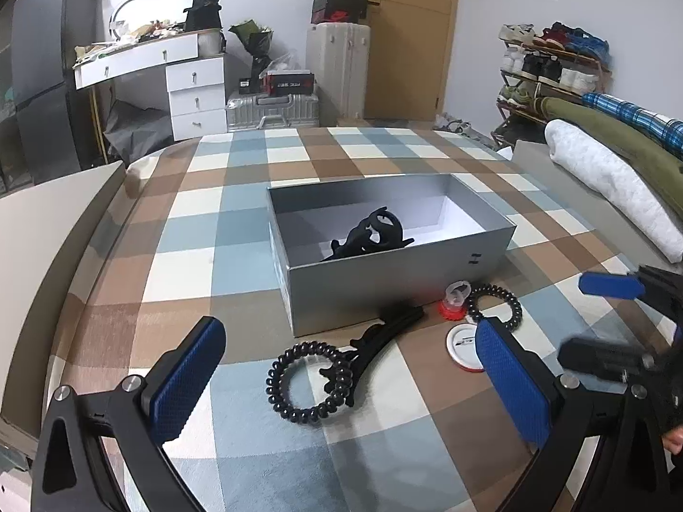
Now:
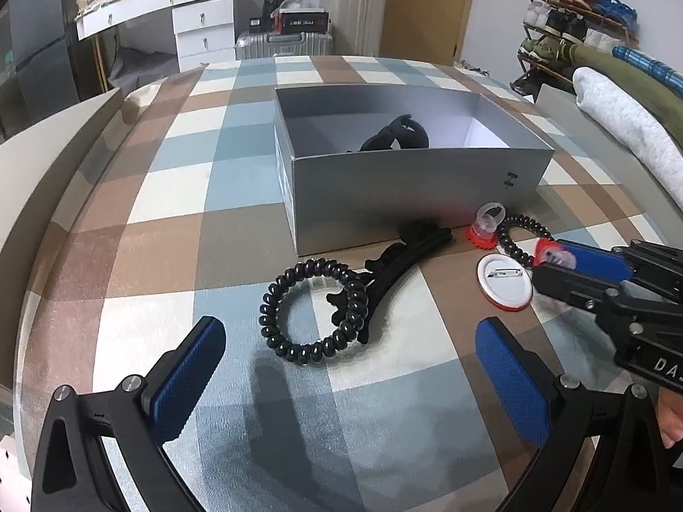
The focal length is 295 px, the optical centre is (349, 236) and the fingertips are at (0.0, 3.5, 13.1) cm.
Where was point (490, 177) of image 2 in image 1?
[456, 259]
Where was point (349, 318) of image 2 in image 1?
[337, 388]
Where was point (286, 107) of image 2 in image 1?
[277, 204]
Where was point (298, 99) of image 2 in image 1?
[288, 196]
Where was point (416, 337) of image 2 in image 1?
[393, 399]
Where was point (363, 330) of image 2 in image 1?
[349, 397]
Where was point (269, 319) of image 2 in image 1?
[274, 389]
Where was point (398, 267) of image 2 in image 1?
[377, 344]
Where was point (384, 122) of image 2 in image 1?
[364, 213]
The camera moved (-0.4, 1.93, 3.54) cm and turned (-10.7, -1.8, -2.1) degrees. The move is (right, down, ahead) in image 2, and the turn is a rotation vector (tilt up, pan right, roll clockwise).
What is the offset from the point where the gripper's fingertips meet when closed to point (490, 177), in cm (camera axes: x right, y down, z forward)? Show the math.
Match in image 1: (456, 259)
Lens distortion: too large to triangulate
Depth by eye ≈ 16.3 cm
Right of the camera ≈ 8.6 cm
Down from the camera ≈ -3.6 cm
From the fingertips = (right, down, depth) - fingertips = (8.6, -3.6, 16.3) - (0.0, 3.5, 13.1) = (8.6, -7.1, 3.2) cm
Would the fingertips close on that exact spot? no
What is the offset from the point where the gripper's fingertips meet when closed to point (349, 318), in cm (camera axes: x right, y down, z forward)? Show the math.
Match in image 1: (337, 388)
Lens distortion: too large to triangulate
Depth by eye ≈ 12.2 cm
Right of the camera = (x - centre x) × depth / focal length = (349 - 349) × 12.2 / 295 = 0.0 cm
Down from the camera = (y - centre y) × depth / focal length = (318 - 236) × 12.2 / 295 = 3.4 cm
From the fingertips = (right, down, depth) - fingertips = (0.0, 3.4, 12.2) - (0.0, 3.5, 13.1) = (0.0, -0.1, -0.9) cm
Would the fingertips close on that exact spot? yes
